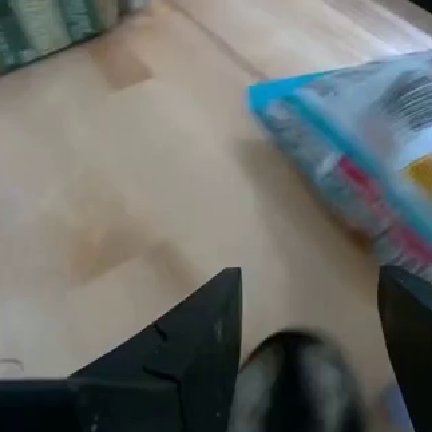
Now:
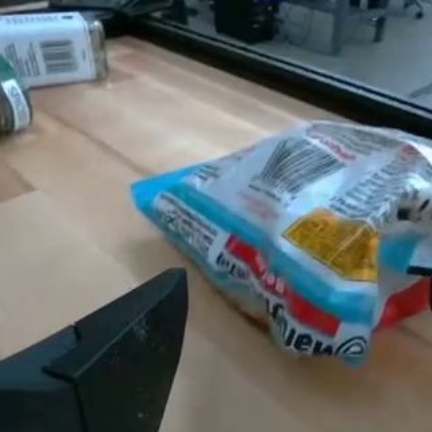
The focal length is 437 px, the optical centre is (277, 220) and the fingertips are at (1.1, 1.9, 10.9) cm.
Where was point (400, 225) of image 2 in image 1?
out of view
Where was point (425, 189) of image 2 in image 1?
out of view
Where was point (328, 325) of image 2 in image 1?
[431, 258]
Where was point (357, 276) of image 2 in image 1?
out of view
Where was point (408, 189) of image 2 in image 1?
out of view
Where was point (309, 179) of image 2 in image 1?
[431, 119]
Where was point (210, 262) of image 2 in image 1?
[320, 175]
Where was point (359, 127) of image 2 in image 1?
out of view
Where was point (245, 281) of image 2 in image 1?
[355, 202]
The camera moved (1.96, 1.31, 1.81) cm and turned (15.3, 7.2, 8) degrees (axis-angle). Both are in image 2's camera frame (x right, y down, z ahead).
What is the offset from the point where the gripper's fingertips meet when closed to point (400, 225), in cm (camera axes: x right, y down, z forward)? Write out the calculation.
In image 1: out of view, so can't triangulate
Depth by eye ~ 11.3 cm
Right of the camera = (x - centre x) * depth / focal length = (400 - 277) * 11.3 / 437 = 3.2 cm
Down from the camera = (y - centre y) * depth / focal length = (225 - 220) * 11.3 / 437 = 0.1 cm
From the fingertips = (right, down, depth) - fingertips = (3.2, 0.1, 11.3) - (1.1, 1.9, 10.9) = (2.1, -1.8, 0.4) cm
Is that point where the fingertips would close? maybe
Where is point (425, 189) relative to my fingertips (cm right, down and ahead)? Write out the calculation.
In image 1: out of view, so can't triangulate
Depth by eye ~ 10.9 cm
Right of the camera = (x - centre x) * depth / focal length = (425 - 277) * 10.9 / 437 = 3.7 cm
Down from the camera = (y - centre y) * depth / focal length = (189 - 220) * 10.9 / 437 = -0.8 cm
From the fingertips = (right, down, depth) - fingertips = (3.7, -0.8, 10.9) - (1.1, 1.9, 10.9) = (2.6, -2.7, 0.0) cm
Is that point where the fingertips would close? no
